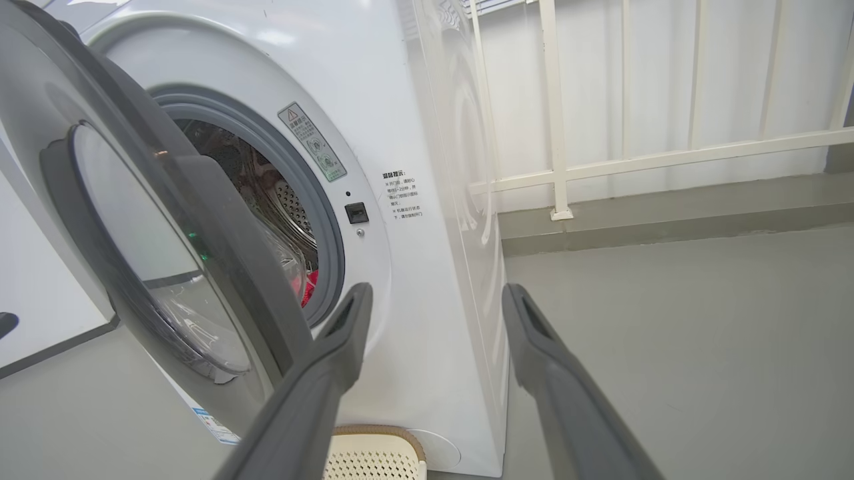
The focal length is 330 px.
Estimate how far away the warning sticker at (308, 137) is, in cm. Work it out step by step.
Actual span ~ 8.5 cm
Edge pixels: (286, 107), (339, 178)
Span in the image = sqrt((339 - 286)**2 + (178 - 107)**2) = 89 px
Distance from the camera = focal length * actual span / span in the image = 330 * 8.5 / 89 = 31.5 cm
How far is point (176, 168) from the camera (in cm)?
18.2
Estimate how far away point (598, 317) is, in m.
0.82
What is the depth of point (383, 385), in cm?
46.0
